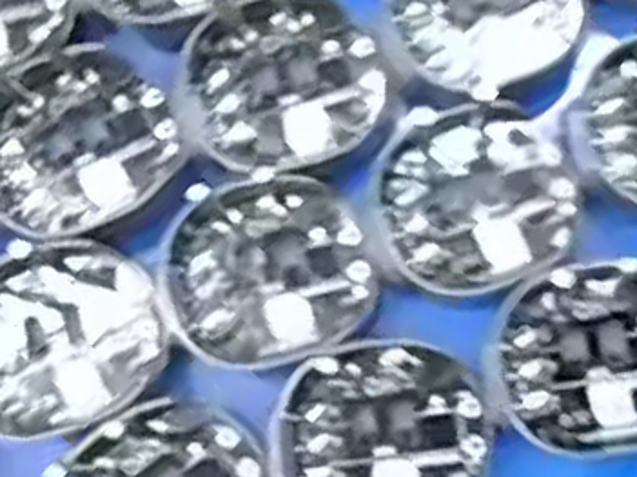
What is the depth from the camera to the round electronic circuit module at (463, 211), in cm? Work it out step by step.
Edge pixels: (369, 202), (584, 202)
Actual size parallel to the image plane ≈ 3.0 cm
Size in pixels = 584 - 369 = 215 px
Focal length ≈ 1250 px
Depth = focal length * actual size / size in pixels = 1250 * 3.0 / 215 = 17.4 cm
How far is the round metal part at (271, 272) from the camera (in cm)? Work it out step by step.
Edge pixels: (161, 274), (379, 274)
Actual size parallel to the image plane ≈ 3.0 cm
Size in pixels = 379 - 161 = 218 px
Depth = focal length * actual size / size in pixels = 1250 * 3.0 / 218 = 17.2 cm
